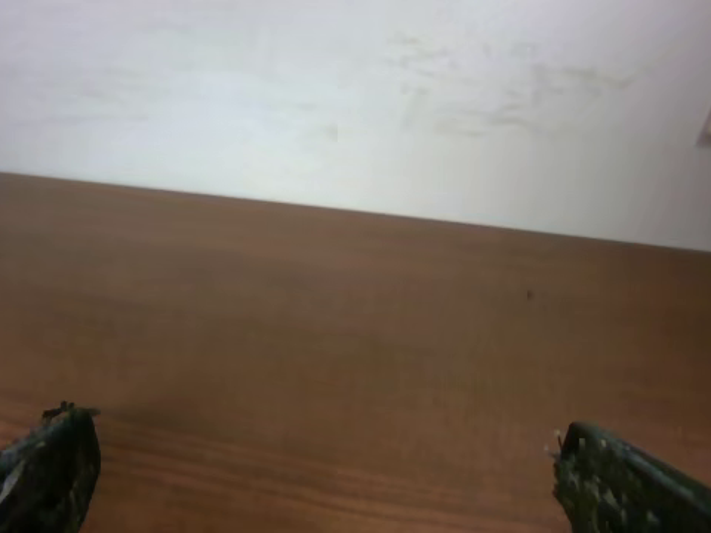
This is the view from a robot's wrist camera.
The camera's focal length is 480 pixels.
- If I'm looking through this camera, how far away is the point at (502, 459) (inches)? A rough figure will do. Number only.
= 12
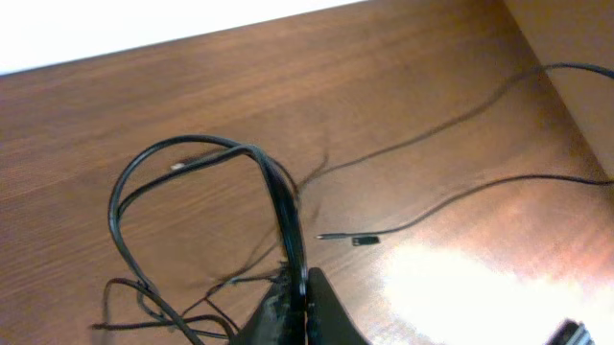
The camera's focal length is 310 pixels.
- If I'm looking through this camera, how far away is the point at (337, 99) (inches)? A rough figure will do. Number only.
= 21
